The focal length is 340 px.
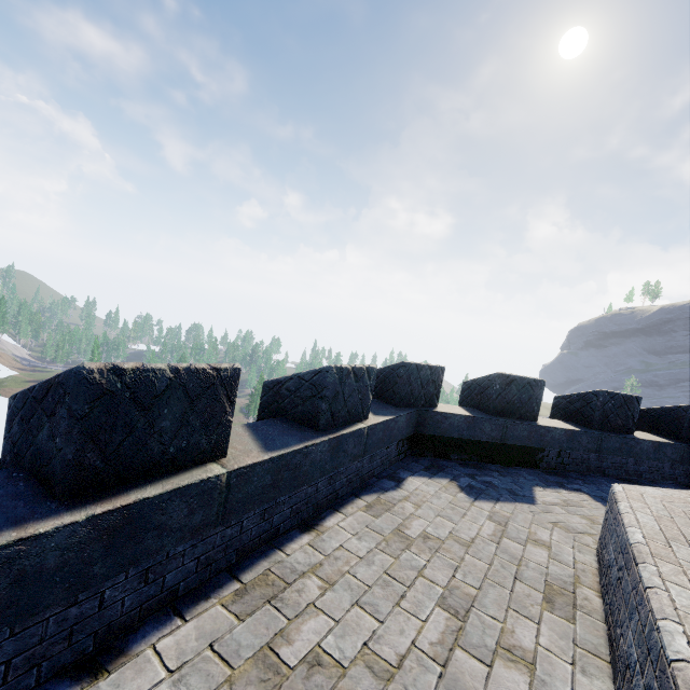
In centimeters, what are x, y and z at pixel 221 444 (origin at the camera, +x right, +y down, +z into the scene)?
(-117, 95, 328)

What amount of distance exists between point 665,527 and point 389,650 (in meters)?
3.19

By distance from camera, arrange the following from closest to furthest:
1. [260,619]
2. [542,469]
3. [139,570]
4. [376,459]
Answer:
[139,570] < [260,619] < [376,459] < [542,469]

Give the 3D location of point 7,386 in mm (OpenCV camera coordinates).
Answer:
(-77579, 9527, 79188)

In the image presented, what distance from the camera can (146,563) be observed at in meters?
2.59

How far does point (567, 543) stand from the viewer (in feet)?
16.4

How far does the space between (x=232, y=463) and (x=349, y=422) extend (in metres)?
2.30

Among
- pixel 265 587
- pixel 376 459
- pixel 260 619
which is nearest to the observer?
pixel 260 619

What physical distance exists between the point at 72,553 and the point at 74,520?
0.70ft

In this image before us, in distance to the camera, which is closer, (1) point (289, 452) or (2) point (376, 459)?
(1) point (289, 452)

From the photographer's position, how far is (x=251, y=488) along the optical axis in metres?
3.41

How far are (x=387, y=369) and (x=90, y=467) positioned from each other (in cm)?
575

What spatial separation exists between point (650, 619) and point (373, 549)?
8.21ft

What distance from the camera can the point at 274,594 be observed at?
316cm

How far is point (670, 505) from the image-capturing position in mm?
4355

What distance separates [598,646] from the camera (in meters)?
3.22

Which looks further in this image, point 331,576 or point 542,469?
point 542,469

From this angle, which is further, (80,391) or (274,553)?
(274,553)

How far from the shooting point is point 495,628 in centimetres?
321

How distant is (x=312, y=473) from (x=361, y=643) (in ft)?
5.82

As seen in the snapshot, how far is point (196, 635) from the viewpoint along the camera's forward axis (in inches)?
104

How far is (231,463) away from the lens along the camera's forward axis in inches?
129

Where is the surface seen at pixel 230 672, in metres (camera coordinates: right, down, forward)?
(-0.81, 2.30, 2.42)
